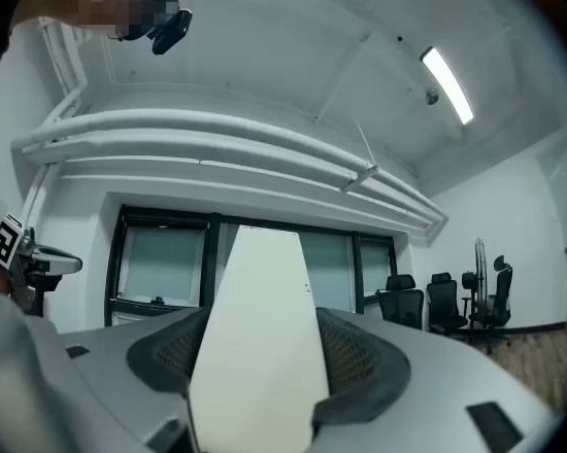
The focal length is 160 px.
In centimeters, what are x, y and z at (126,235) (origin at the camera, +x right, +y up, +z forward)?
(-138.6, -6.5, 98.5)

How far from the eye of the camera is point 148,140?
0.686 meters

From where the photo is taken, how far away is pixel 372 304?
182.4 cm

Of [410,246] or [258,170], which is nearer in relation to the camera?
[258,170]

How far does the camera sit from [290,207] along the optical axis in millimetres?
1341

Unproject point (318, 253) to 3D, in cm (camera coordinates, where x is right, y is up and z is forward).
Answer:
(39.0, -30.5, 172.5)

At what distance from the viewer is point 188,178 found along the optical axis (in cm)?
105.3

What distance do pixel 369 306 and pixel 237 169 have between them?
2207 millimetres

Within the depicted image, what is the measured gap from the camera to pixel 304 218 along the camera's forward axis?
4.920 feet

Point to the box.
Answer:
(258, 348)

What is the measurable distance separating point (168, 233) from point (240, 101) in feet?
5.228

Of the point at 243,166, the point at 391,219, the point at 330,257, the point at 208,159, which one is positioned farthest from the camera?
the point at 391,219

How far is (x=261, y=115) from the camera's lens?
4.851ft

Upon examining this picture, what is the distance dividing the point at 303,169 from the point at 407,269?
2.117 m

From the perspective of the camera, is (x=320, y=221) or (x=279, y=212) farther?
(x=320, y=221)

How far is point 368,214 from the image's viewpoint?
70.33 inches

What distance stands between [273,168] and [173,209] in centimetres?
93.6

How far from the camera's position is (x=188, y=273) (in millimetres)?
1156
